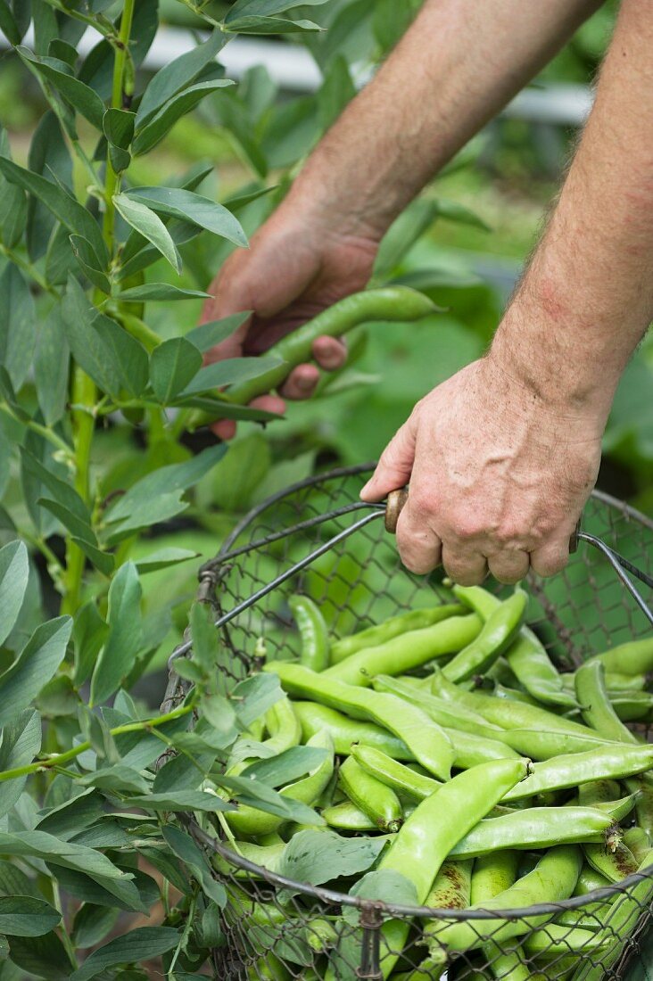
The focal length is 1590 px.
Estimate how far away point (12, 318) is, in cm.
118.3
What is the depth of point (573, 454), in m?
1.036
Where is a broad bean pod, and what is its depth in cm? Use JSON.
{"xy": [505, 709], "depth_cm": 114.9}
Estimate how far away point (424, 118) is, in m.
1.286
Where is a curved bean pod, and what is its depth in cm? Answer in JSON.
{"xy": [374, 712], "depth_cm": 109.4}
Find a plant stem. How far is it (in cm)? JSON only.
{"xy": [80, 479], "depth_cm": 120.9}
